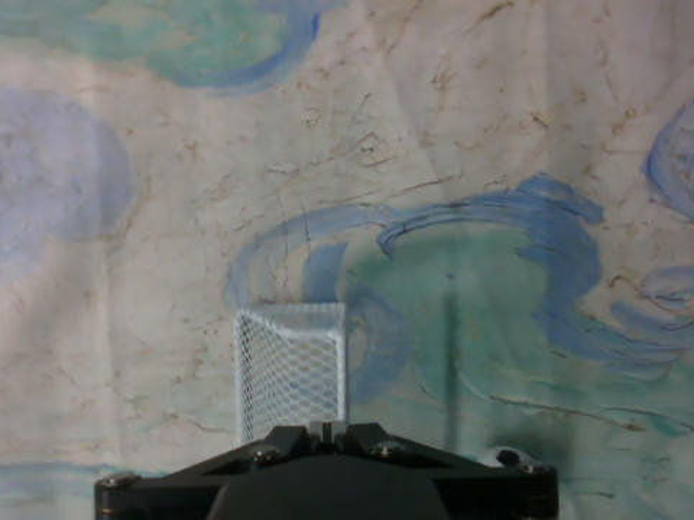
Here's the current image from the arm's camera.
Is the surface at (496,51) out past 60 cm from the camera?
Nope.

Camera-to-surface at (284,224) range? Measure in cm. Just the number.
33.0

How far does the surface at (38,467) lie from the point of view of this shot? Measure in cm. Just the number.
34.4

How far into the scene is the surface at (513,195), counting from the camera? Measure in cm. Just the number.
32.5

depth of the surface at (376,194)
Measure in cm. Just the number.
32.8

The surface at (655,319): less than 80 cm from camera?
Yep.

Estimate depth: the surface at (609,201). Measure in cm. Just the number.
32.4

